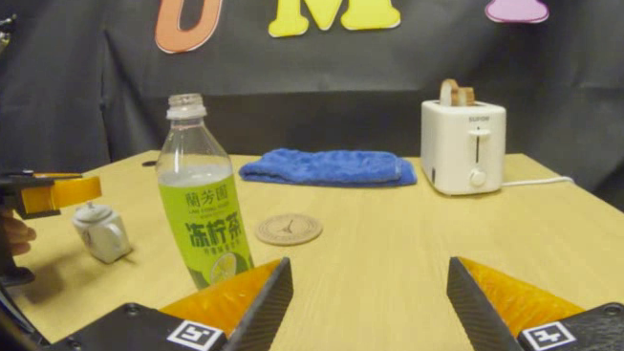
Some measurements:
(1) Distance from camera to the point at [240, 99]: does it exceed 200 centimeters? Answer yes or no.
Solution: no
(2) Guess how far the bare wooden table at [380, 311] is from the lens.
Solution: roughly 24.6 centimeters
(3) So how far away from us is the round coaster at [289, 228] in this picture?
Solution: roughly 42.1 centimeters
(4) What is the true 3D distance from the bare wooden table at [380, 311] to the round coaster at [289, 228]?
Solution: roughly 20.4 centimeters
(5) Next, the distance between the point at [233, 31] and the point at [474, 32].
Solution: roughly 68.0 centimeters
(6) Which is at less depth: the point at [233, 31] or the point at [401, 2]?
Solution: the point at [401, 2]
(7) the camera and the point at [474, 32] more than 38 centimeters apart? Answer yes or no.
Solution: yes
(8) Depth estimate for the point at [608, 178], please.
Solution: roughly 51.4 centimeters
